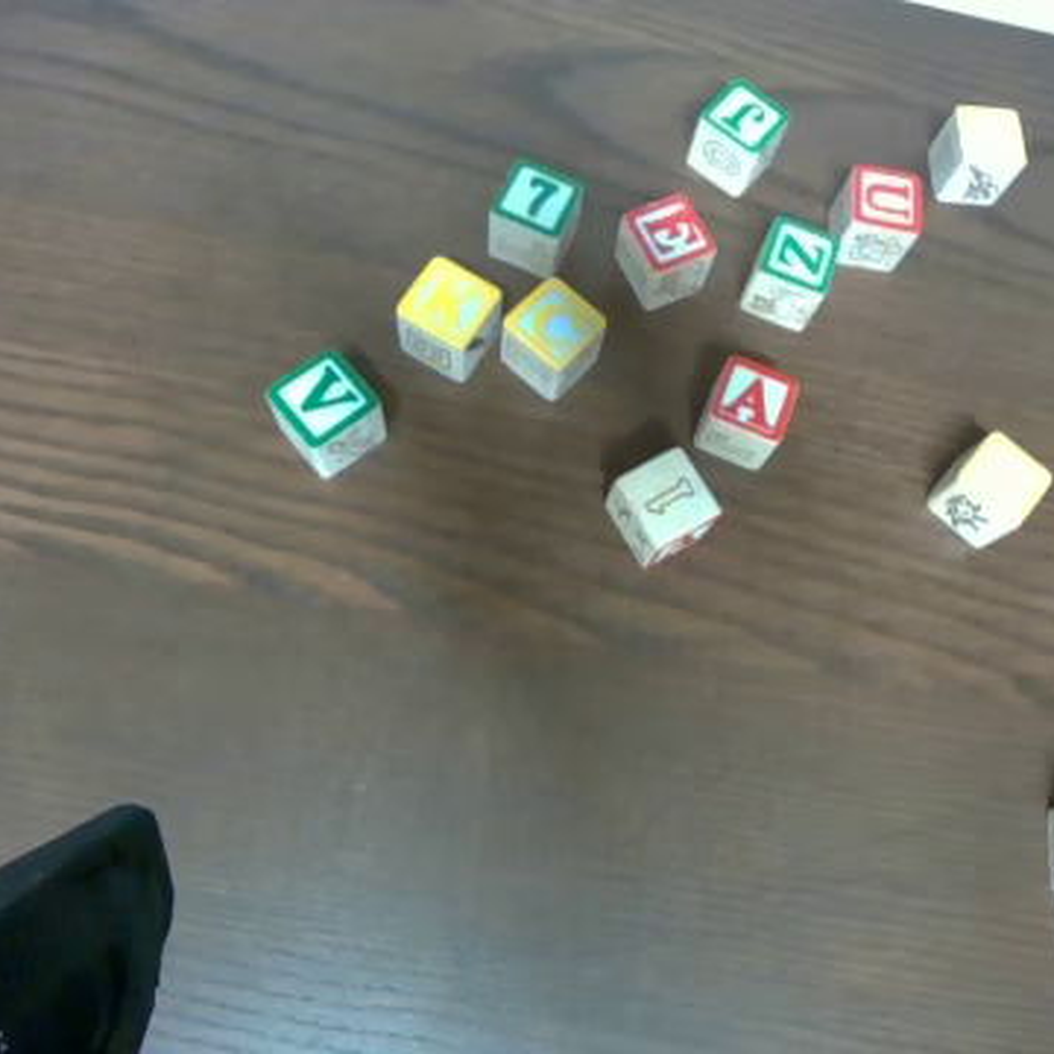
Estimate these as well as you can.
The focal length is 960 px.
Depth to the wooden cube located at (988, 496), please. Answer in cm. Around 36.5 cm
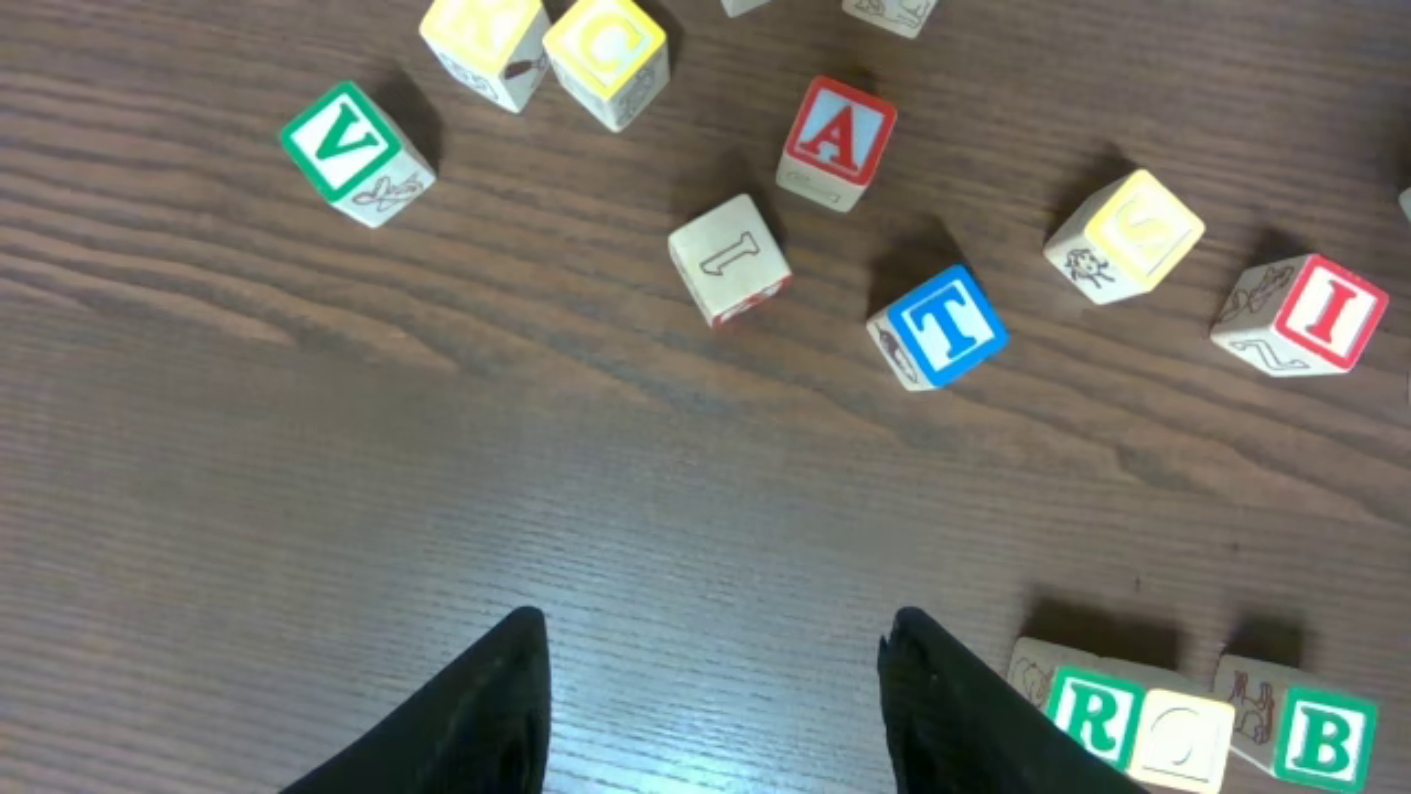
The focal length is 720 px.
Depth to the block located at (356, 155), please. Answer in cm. Around 22.6 cm
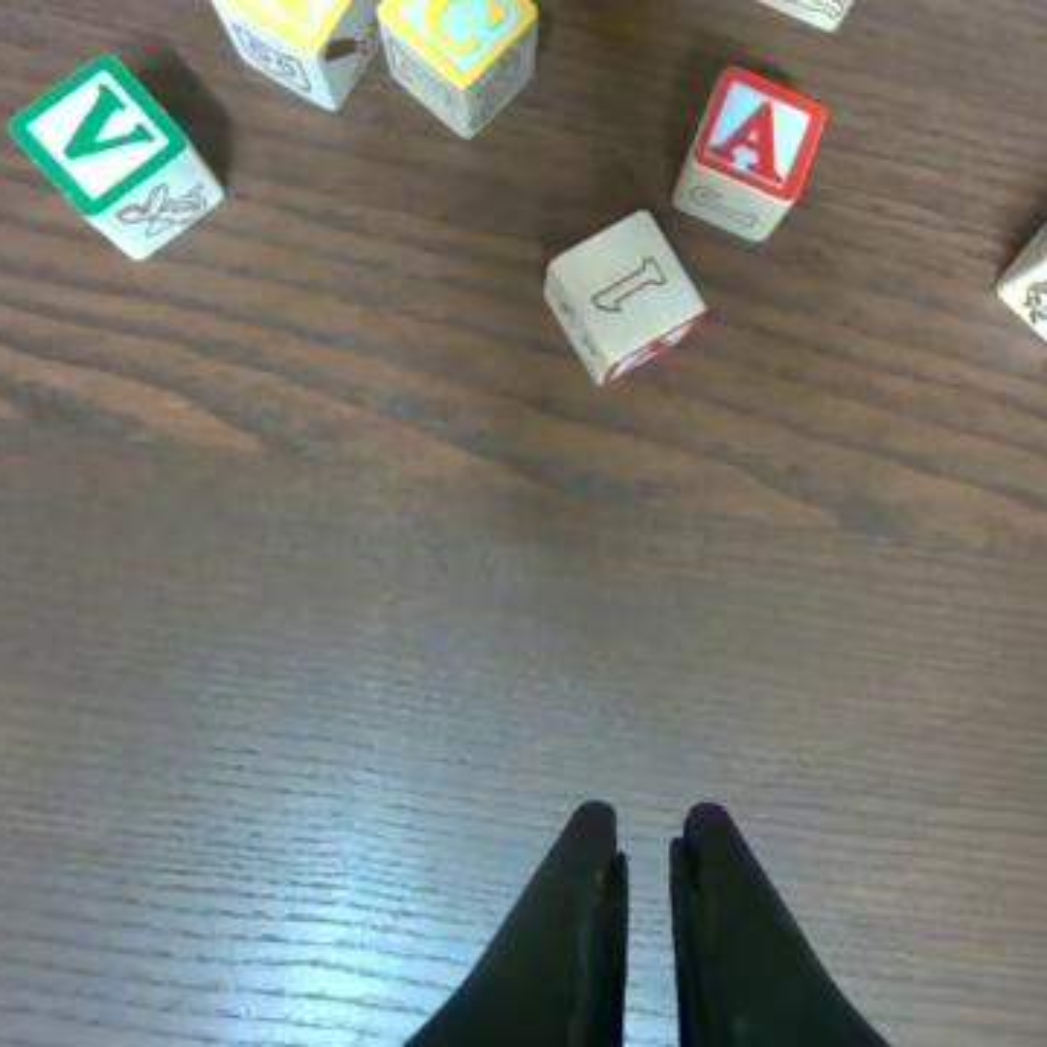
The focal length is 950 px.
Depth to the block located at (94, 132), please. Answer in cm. Around 21.9 cm
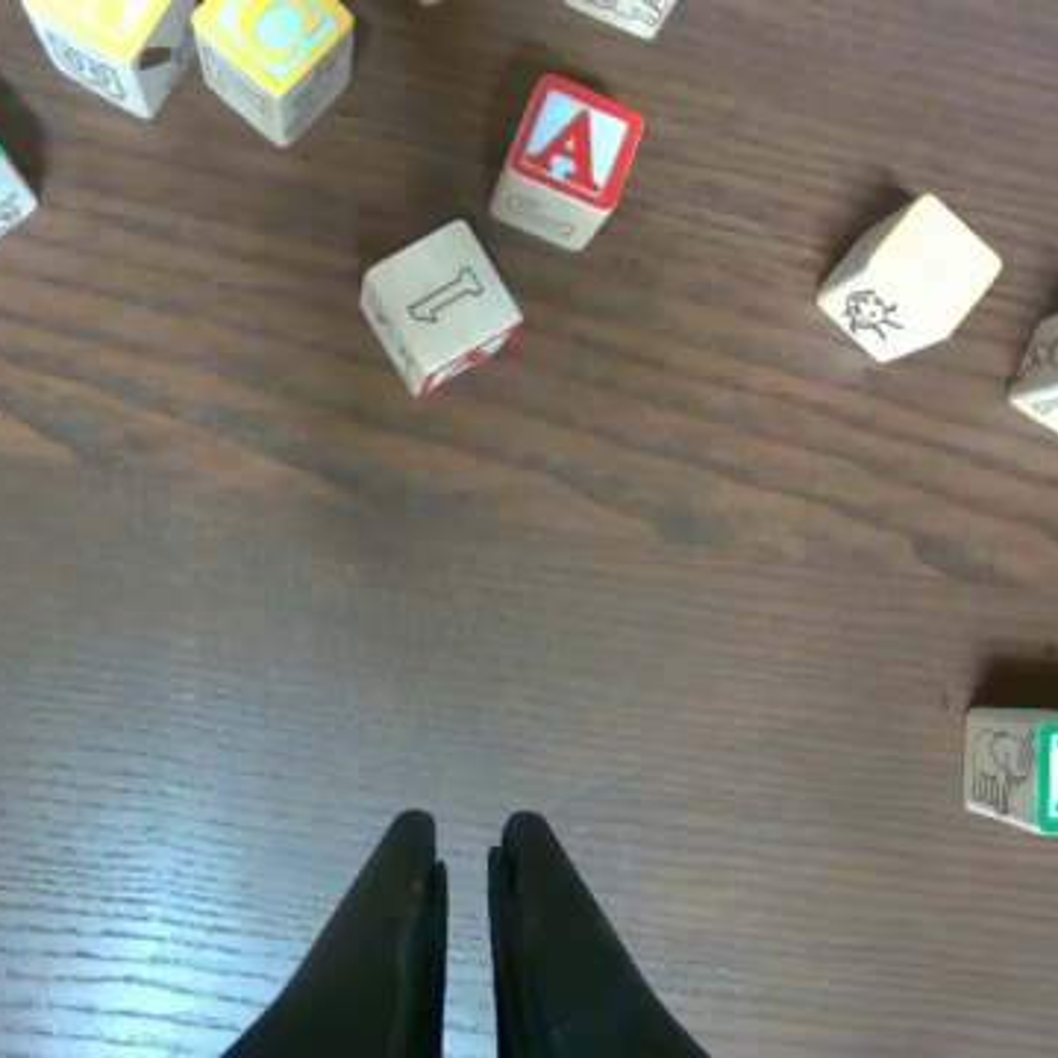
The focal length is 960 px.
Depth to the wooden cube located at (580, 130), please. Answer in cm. Around 24.4 cm
